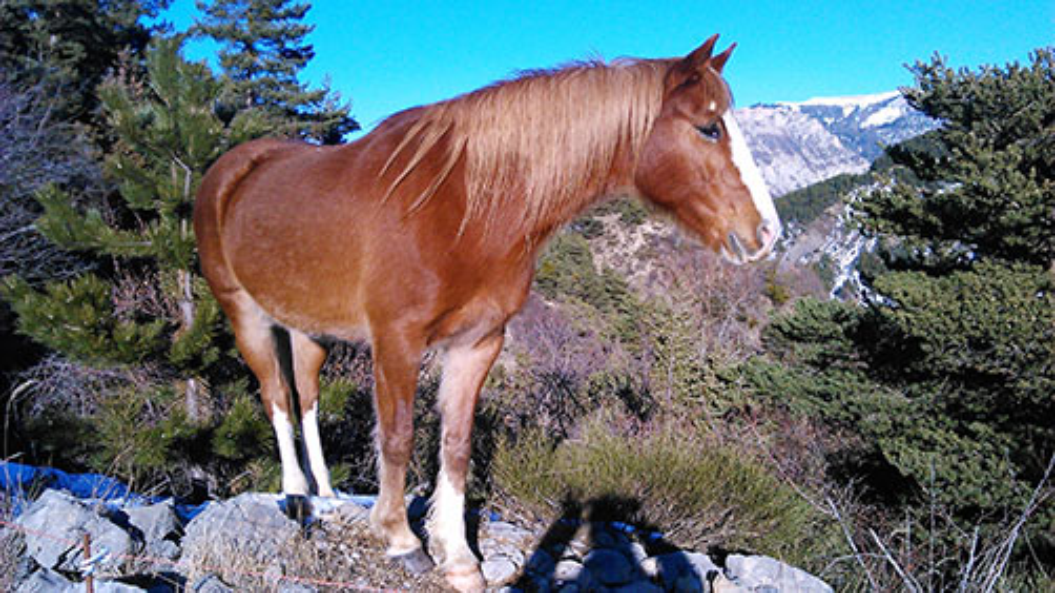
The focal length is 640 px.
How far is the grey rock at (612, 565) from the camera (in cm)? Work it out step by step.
Edge pixels: (584, 566), (634, 566)
True size ~ 23.8 cm
Size in pixels = 634 - 584 = 50 px
Depth = focal length * true size / size in pixels = 640 * 23.8 / 50 = 304.6 cm
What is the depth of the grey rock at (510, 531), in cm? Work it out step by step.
Edge pixels: (486, 528), (534, 537)
True size ~ 25.2 cm
Size in pixels = sqrt((534 - 486)**2 + (537 - 528)**2) = 49 px
Depth = focal length * true size / size in pixels = 640 * 25.2 / 49 = 329.1 cm
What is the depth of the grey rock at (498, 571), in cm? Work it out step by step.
Edge pixels: (481, 568), (519, 568)
True size ~ 17.3 cm
Size in pixels = 519 - 481 = 38 px
Depth = focal length * true size / size in pixels = 640 * 17.3 / 38 = 291.4 cm
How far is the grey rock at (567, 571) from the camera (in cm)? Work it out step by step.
Edge pixels: (553, 573), (585, 573)
True size ~ 15.4 cm
Size in pixels = 585 - 553 = 32 px
Depth = focal length * true size / size in pixels = 640 * 15.4 / 32 = 308.0 cm
